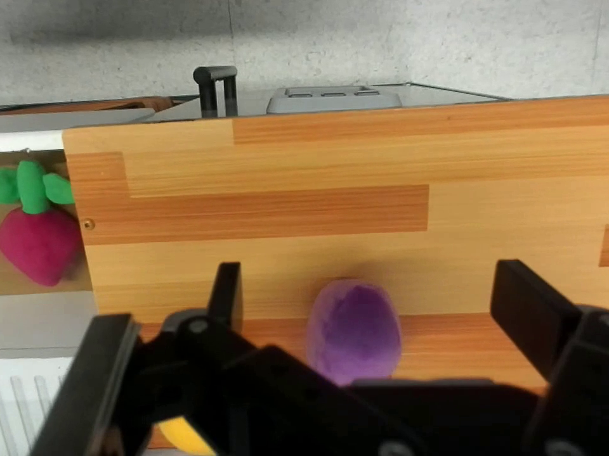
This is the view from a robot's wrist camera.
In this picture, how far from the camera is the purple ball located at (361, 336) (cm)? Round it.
27 cm
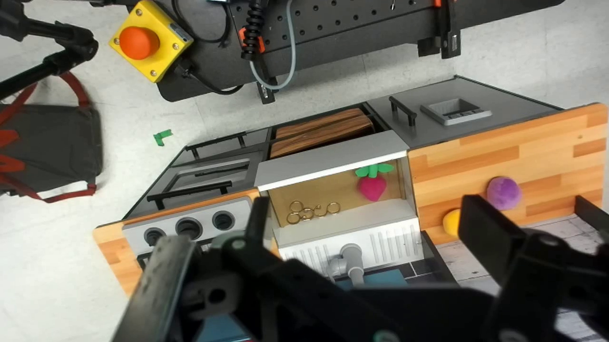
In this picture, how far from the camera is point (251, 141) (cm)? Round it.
120 cm
